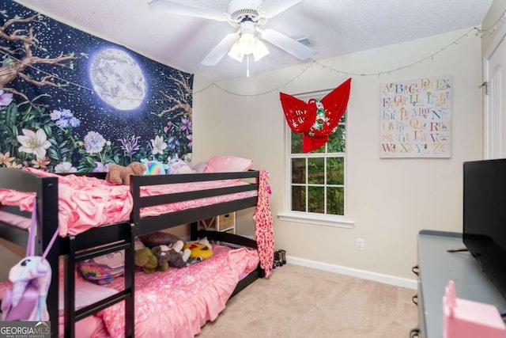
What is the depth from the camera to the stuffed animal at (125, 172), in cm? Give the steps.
Opposite edges: (106, 175), (145, 172)
Physical size across the line of sight ≈ 34.1 cm
Size in pixels = √((145 - 106)² + (175 - 172)²) = 39 px
Focal length ≈ 260 px
Distance from the camera = focal length × physical size / size in pixels = 260 × 34.1 / 39 = 227.3 cm
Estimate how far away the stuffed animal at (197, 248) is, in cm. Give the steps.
Opposite edges: (184, 249), (209, 243)
Physical size across the line of sight ≈ 26.5 cm
Size in pixels = √((209 - 184)² + (249 - 243)²) = 26 px
Distance from the camera = focal length × physical size / size in pixels = 260 × 26.5 / 26 = 265.0 cm
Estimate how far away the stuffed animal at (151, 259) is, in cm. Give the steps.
Opposite edges: (137, 250), (163, 271)
Physical size across the line of sight ≈ 28.8 cm
Size in pixels = √((163 - 137)² + (271 - 250)²) = 33 px
Distance from the camera = focal length × physical size / size in pixels = 260 × 28.8 / 33 = 226.9 cm
